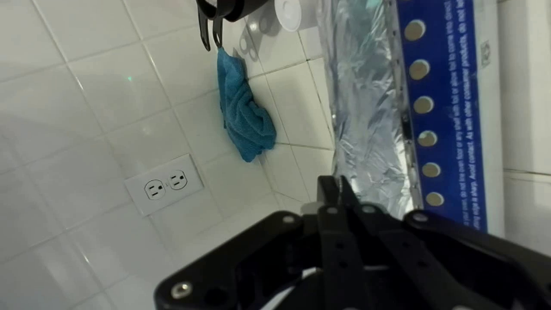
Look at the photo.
Measured point to point, the surface at (459, 241) and the surface at (412, 218) are 18 mm apart.
For the surface at (517, 229) versus the surface at (291, 217), the deeper object is the surface at (517, 229).
The distance from the surface at (259, 86) to the surface at (291, 217) is 400 mm.
Comparing how far the surface at (459, 241) and the surface at (179, 82) are from the camera, the nearer is the surface at (459, 241).
Measured from the camera, the surface at (412, 218) is 120 mm away.
